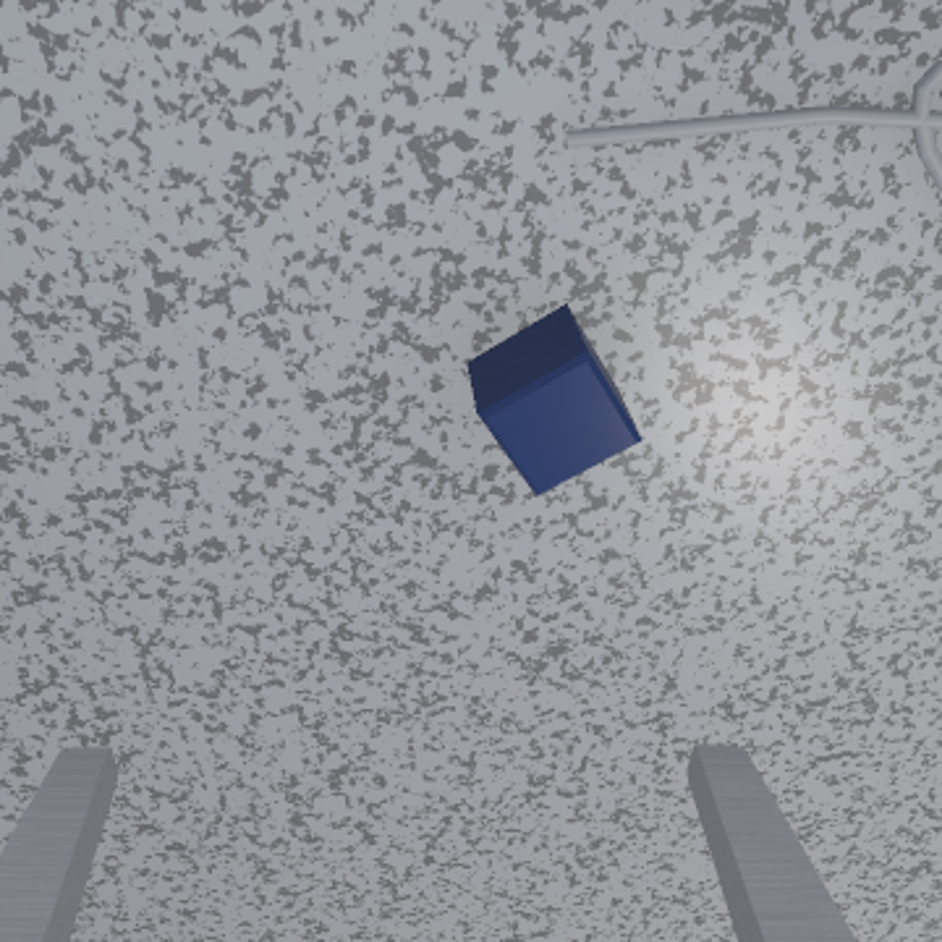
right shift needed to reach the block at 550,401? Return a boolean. True
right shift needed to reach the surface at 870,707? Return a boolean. True
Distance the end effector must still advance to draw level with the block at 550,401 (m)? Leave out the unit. 0.078
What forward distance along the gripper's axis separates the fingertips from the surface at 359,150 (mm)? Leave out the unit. 103
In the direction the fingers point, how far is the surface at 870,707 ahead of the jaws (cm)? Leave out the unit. 10.8
